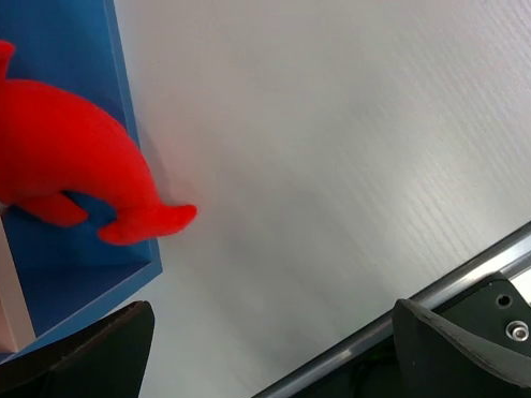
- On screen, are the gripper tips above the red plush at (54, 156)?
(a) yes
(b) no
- b
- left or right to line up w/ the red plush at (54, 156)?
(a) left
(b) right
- a
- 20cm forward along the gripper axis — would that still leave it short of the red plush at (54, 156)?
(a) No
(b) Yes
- a
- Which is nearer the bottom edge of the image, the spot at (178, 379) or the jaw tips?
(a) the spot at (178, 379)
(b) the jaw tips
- a
